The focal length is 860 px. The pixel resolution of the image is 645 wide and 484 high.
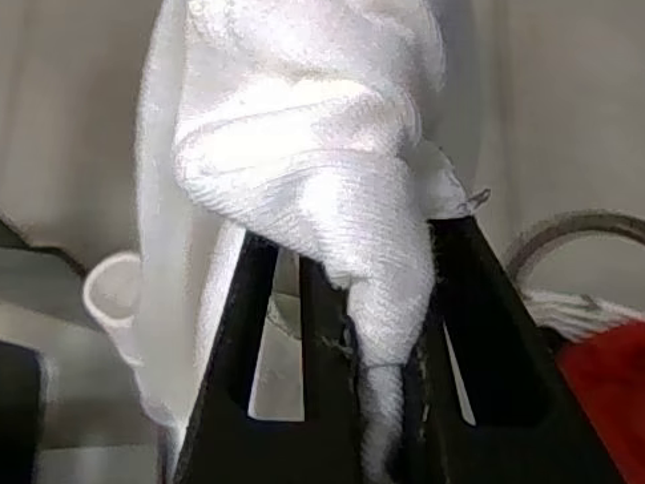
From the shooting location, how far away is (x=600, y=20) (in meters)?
0.934

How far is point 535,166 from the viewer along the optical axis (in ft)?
2.929

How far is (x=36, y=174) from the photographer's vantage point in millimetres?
1048

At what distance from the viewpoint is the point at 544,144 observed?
0.900 m

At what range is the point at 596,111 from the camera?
900 millimetres

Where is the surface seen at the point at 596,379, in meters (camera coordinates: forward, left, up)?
(0.480, -0.148, -0.074)

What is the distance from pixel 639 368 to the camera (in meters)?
0.478

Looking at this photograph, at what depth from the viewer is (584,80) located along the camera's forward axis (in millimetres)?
915

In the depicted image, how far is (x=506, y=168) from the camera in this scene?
35.69 inches

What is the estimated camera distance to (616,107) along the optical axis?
897mm

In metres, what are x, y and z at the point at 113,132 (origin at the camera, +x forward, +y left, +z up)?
(1.039, 0.257, 0.136)
